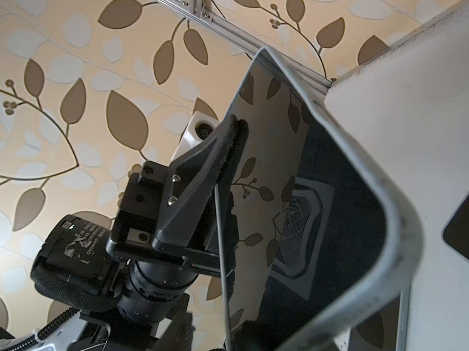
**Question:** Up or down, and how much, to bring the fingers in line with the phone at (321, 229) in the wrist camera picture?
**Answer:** About 5 cm up.

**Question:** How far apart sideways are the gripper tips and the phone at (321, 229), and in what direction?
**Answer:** Estimate: 2 cm right.

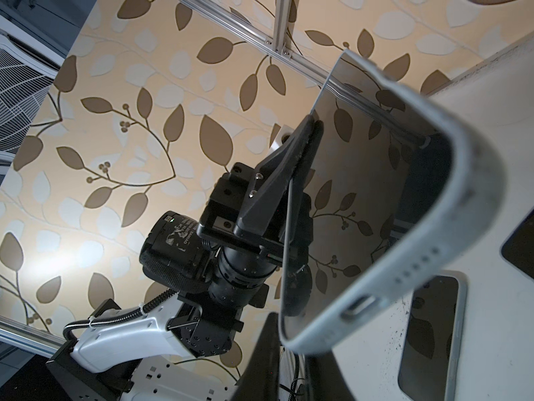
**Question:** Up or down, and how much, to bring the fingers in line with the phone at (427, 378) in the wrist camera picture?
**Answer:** About 22 cm down.

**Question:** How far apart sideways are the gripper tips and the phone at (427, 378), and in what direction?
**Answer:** Estimate: 16 cm right.

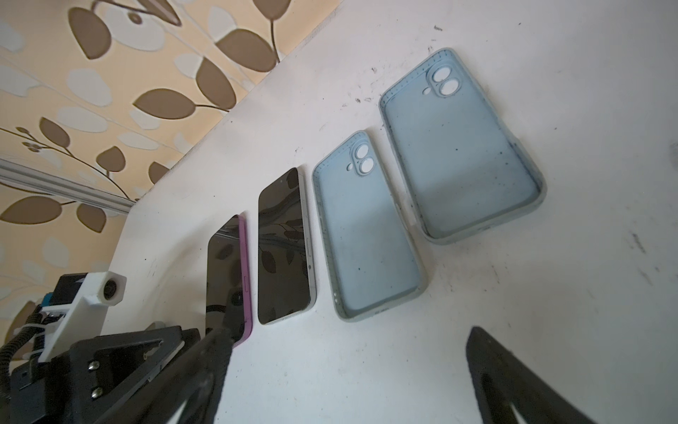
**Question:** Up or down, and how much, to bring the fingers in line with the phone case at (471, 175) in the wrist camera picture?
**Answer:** About 3 cm up.

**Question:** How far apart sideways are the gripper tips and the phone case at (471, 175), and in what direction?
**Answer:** Estimate: 9 cm right.

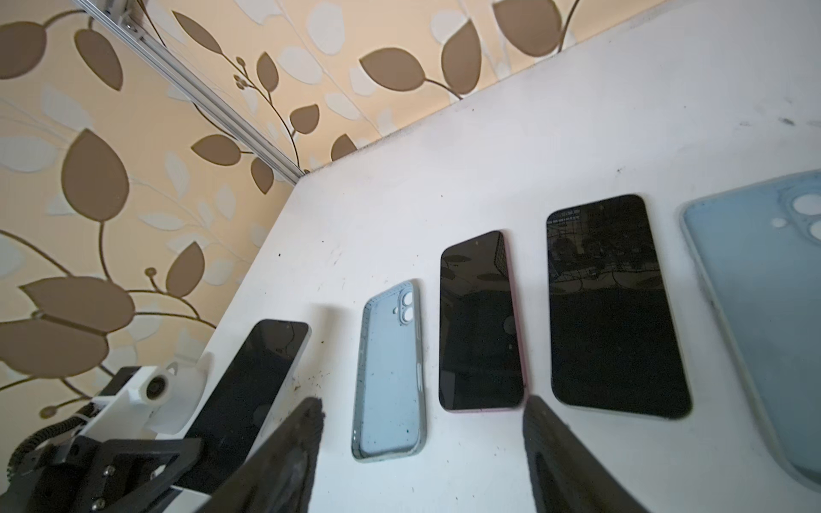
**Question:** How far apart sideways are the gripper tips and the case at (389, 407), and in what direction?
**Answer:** Estimate: 3 cm left.

